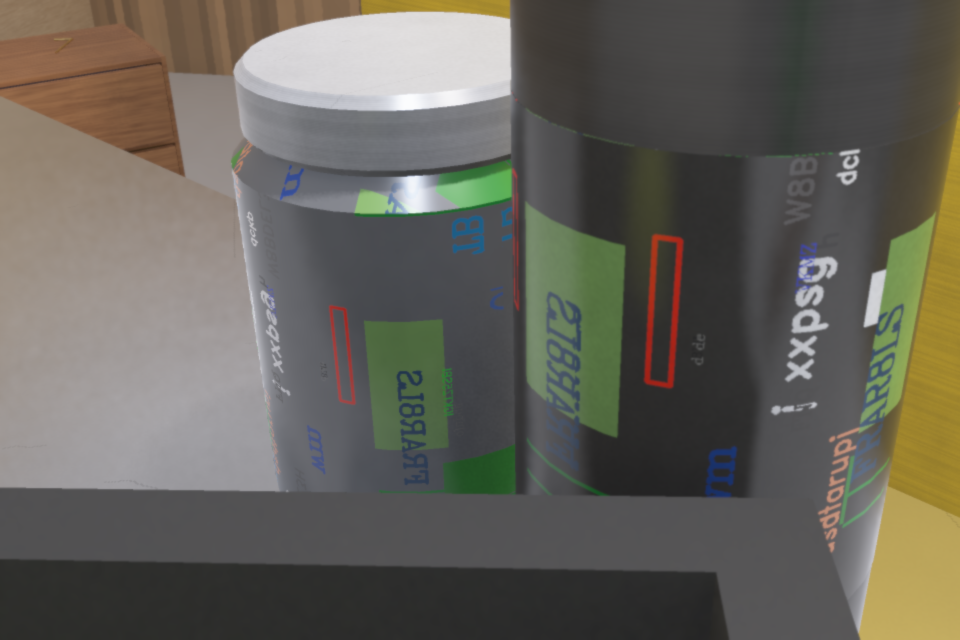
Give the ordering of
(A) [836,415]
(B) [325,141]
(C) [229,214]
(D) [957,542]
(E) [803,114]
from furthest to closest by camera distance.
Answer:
1. (C) [229,214]
2. (D) [957,542]
3. (B) [325,141]
4. (A) [836,415]
5. (E) [803,114]

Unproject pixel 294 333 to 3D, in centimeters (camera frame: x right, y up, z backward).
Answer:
(-3.6, -0.3, -21.4)

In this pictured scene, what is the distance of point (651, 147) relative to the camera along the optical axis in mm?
128

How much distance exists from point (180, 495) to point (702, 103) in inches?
3.13

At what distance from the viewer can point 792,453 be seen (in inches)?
5.72

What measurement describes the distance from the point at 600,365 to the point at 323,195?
7.3cm

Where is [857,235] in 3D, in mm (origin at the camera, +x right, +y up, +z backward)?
(46, 10, -132)

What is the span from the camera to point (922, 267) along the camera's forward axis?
144 mm

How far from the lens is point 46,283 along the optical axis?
1.188 feet

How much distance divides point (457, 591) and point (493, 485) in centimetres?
10.1

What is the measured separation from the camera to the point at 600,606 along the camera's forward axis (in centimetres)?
12.6

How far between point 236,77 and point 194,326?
0.141 metres

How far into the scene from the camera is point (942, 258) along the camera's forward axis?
509mm

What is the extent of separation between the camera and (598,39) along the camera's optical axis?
126mm

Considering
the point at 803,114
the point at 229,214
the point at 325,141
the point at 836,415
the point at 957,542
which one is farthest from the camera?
the point at 229,214

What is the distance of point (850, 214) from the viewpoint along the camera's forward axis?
13.0 cm

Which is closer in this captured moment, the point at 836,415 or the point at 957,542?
the point at 836,415

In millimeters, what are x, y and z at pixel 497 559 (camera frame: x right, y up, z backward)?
(2, -28, -125)

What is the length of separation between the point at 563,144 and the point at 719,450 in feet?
0.149

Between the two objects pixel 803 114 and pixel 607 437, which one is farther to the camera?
pixel 607 437

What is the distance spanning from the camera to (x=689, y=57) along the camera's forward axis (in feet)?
0.398

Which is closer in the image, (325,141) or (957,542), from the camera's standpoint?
(325,141)

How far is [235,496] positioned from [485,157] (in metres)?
0.084
